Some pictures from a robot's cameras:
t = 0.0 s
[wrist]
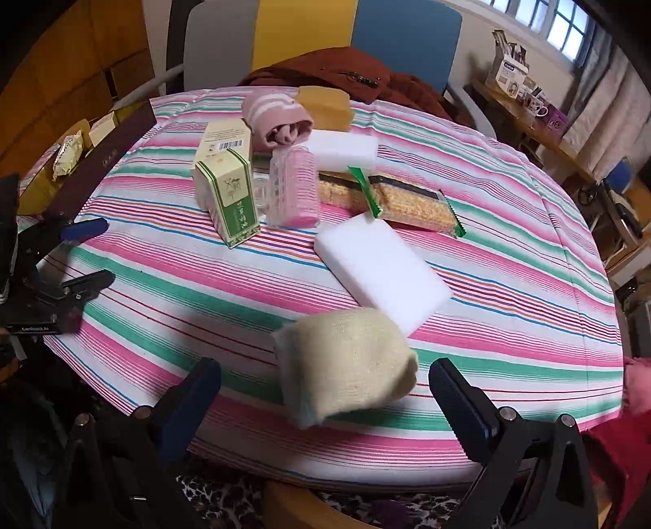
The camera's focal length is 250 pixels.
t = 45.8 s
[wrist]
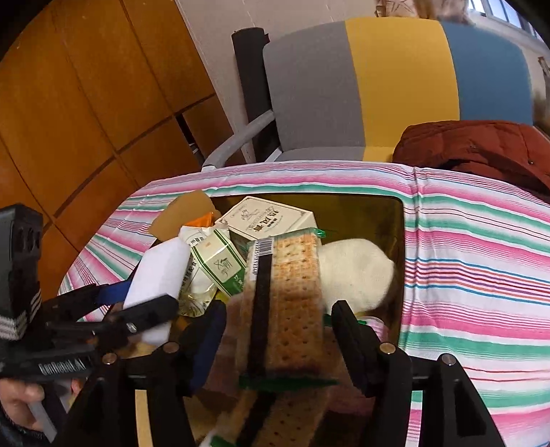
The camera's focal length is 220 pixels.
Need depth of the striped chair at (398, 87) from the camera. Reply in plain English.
About 57.3 centimeters.
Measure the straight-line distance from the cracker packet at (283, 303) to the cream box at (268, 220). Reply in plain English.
Estimated: 9.6 centimeters.
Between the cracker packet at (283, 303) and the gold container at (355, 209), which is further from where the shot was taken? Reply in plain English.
The gold container is further.
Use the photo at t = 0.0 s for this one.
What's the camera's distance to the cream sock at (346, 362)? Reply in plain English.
The camera is 12.1 centimeters from the cream sock at (346, 362).
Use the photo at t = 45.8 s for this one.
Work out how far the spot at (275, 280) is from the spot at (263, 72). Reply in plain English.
About 104.0 centimeters.
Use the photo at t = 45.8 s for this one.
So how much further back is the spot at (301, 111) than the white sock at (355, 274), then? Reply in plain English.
The spot at (301, 111) is 67.7 centimeters farther back.
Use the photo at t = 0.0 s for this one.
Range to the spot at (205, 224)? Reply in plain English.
Approximately 20.8 centimeters.
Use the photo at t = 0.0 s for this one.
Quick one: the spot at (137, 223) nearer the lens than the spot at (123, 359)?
No.
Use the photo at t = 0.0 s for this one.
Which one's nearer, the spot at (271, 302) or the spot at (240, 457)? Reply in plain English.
The spot at (240, 457) is closer.
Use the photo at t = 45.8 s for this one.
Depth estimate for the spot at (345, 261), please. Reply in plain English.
That's 15.1 centimeters.
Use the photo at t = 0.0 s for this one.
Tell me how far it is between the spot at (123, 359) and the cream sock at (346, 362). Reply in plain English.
~17.4 centimeters
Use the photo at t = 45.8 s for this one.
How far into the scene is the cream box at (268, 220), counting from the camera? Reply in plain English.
19.9 centimeters from the camera.
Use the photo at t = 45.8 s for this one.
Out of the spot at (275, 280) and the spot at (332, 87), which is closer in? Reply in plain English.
the spot at (275, 280)
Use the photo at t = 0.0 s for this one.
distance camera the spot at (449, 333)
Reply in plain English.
That's 17.8 centimeters.
